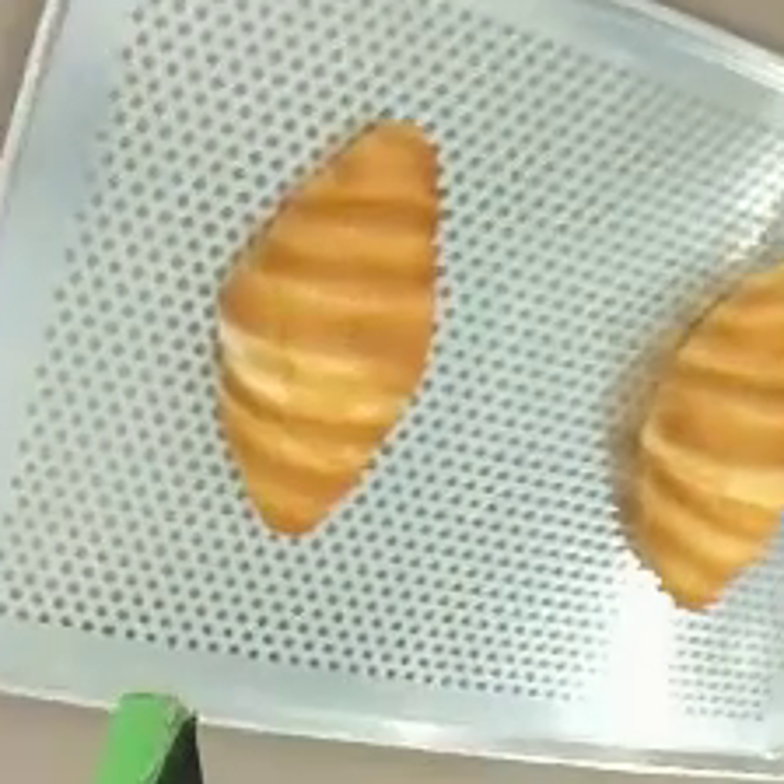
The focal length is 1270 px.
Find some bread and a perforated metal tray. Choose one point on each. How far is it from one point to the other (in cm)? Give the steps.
Bread: at (334, 292), depth ≈ 40.5 cm
Perforated metal tray: at (250, 8), depth ≈ 41.1 cm
Gap across the image ≈ 10.3 cm
Depth gap = 41.1 − 40.5 = 0.6 cm
Distance = √(gap across the image² + depth gap²) = √(10.3² + 0.6²) = 10.3 cm
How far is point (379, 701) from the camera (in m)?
0.497
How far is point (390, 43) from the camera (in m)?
0.432
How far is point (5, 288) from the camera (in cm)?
40.4
